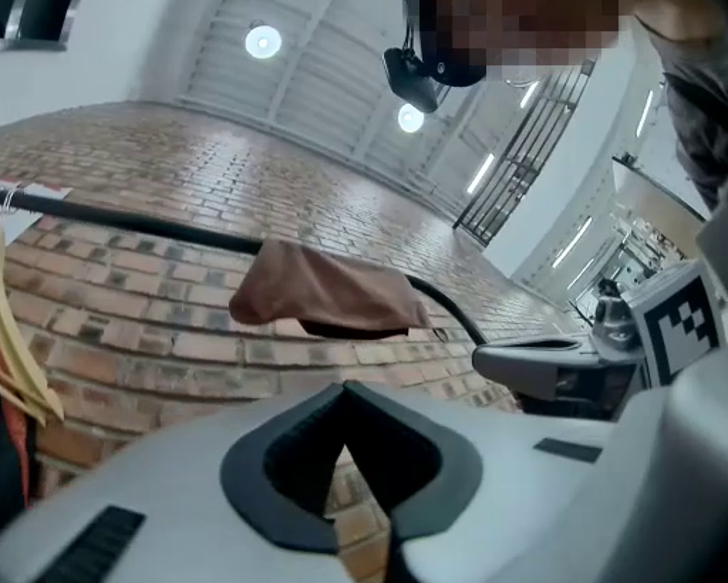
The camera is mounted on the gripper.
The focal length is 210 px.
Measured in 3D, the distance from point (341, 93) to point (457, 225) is 3.22 meters.
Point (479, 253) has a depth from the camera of 3.04 meters.
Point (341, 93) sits 2.96 meters from the camera.
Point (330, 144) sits 3.58 meters from the camera.
